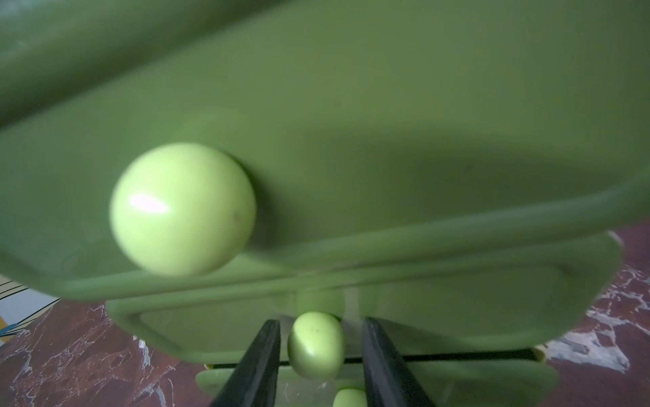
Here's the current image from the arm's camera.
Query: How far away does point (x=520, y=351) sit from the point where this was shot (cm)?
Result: Its depth is about 9.6 centimetres.
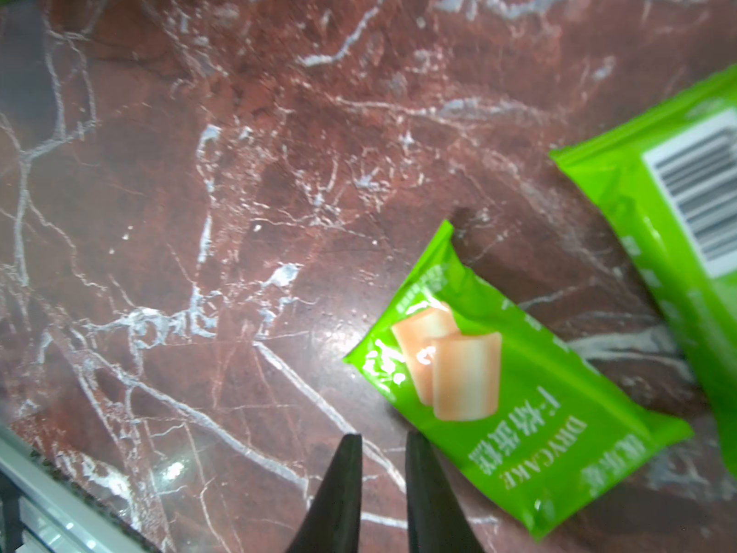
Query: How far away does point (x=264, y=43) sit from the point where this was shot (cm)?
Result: Its depth is about 11.5 centimetres.
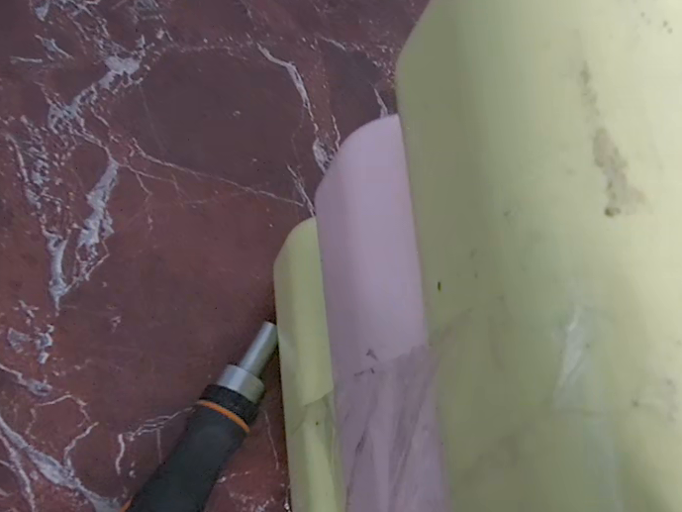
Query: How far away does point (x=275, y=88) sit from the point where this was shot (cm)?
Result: Its depth is about 36.6 centimetres.
